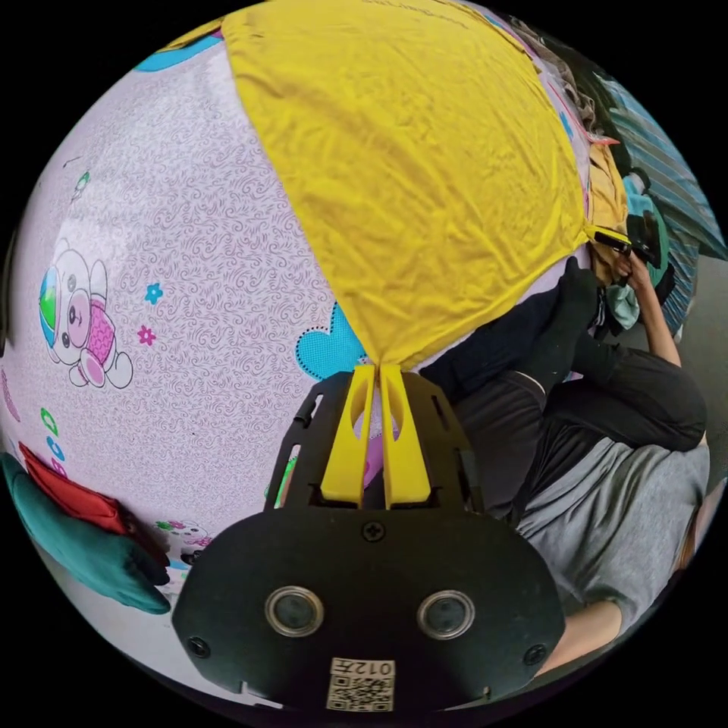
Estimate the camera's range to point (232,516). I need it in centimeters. 30 cm
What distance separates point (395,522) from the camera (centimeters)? 5 cm
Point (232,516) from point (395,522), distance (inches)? 17 in
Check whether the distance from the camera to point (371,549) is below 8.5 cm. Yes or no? yes
